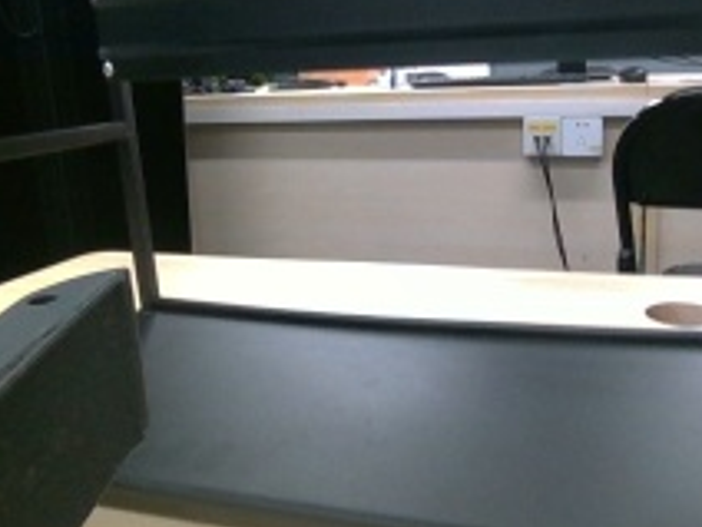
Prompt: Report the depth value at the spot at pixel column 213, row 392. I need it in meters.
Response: Roughly 0.38 m.

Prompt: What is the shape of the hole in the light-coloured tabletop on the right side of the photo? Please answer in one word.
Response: Round

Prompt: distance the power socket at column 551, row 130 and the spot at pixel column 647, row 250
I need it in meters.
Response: Approximately 0.34 m.

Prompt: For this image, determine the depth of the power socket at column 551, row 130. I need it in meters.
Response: Its depth is about 1.57 m.

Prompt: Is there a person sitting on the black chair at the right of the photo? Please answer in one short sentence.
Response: No, nobody is sitting on the black chair.

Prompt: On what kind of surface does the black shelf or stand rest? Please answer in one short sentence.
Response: It rests on a light-coloured tabletop.

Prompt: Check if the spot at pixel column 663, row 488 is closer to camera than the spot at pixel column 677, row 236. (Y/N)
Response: Y.

